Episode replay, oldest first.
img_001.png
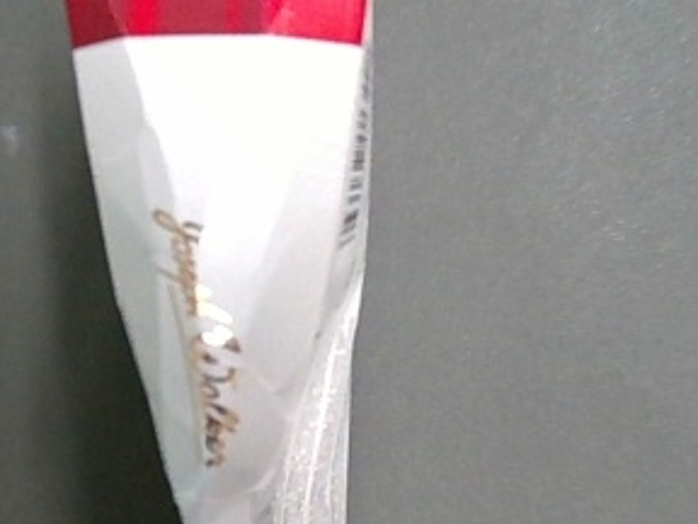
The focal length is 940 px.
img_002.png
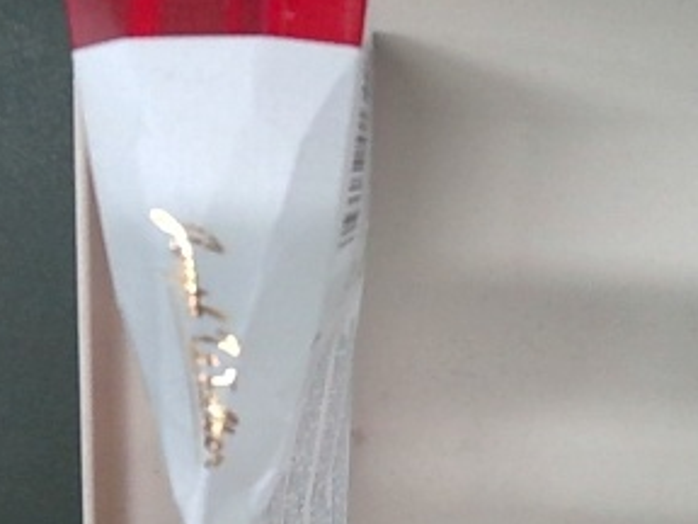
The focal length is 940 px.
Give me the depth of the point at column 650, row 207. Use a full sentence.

The distance between the lens and the point at column 650, row 207 is 24.0 centimeters.

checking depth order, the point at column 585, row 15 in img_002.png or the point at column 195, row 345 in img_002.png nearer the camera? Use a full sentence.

For the point at column 585, row 15 in img_002.png versus the point at column 195, row 345 in img_002.png, closer to the camera is the point at column 195, row 345 in img_002.png.

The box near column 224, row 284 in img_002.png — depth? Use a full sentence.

Measured from the camera, the box near column 224, row 284 in img_002.png is 12.0 centimeters away.

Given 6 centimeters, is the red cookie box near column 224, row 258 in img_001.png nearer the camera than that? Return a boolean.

False

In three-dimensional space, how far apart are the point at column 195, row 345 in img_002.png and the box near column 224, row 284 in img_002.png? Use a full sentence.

Going straight from the point at column 195, row 345 in img_002.png to the box near column 224, row 284 in img_002.png covers 0.9 centimeters.

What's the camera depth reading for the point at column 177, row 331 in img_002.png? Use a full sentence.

The distance between the lens and the point at column 177, row 331 in img_002.png is 12.1 centimeters.

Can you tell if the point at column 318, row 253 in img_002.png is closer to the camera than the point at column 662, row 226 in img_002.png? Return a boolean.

True

